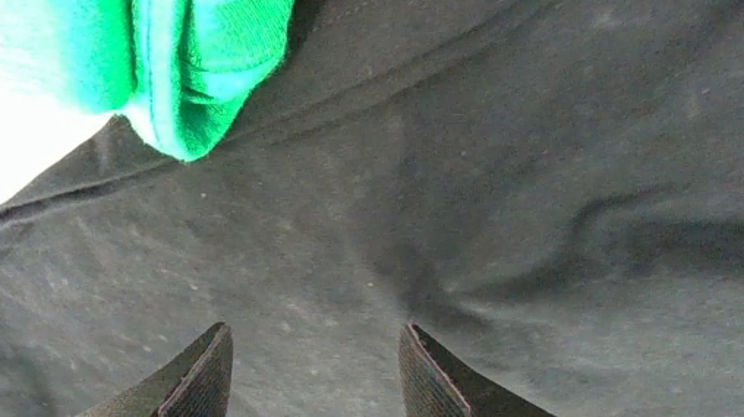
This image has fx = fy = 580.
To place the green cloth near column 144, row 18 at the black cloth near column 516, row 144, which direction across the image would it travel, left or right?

Right

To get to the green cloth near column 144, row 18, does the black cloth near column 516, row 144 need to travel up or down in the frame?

Up

